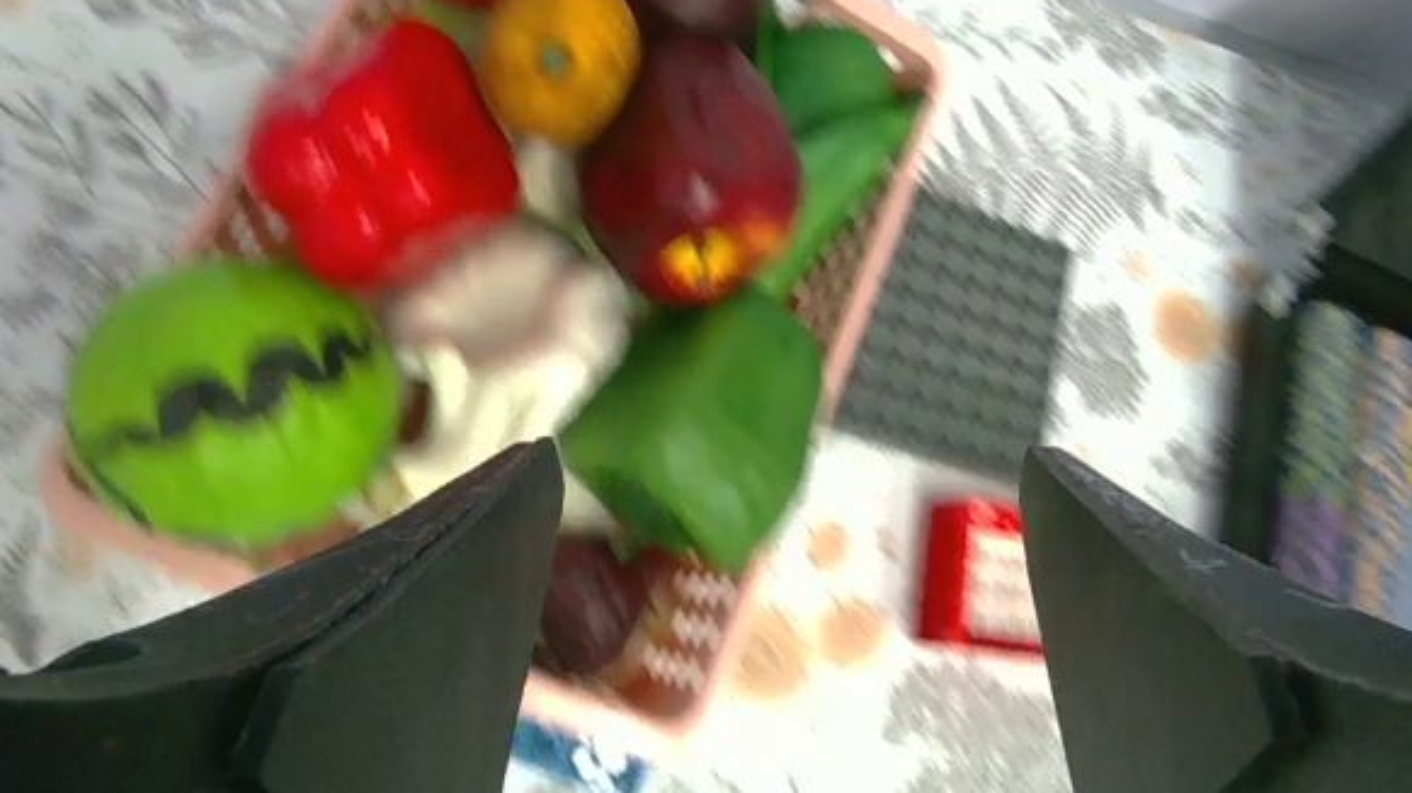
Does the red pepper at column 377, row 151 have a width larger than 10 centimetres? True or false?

False.

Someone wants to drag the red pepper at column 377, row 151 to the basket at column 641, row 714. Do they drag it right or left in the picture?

Right.

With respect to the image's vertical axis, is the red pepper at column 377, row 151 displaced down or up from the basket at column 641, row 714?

Up.

